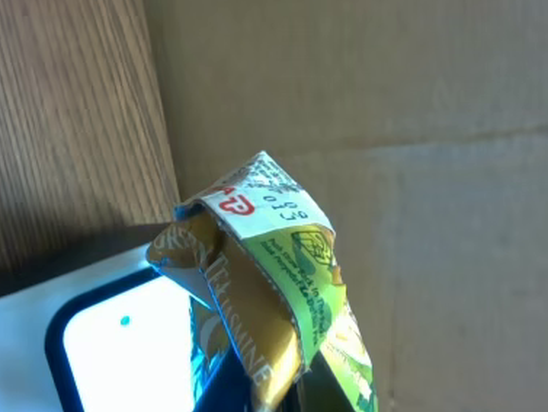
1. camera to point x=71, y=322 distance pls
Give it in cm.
Around 15.8 cm.
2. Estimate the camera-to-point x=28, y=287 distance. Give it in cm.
15.0 cm or so.
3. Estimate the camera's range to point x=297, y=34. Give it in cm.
Approximately 24.6 cm.
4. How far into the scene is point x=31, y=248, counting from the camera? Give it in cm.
Maybe 22.0 cm.
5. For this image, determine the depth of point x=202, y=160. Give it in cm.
Maybe 29.8 cm.
